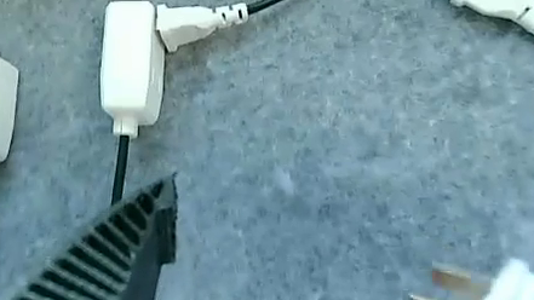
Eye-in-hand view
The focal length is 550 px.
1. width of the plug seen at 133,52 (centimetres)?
2.5 centimetres
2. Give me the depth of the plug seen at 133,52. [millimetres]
211 millimetres
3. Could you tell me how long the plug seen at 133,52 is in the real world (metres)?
0.052 metres
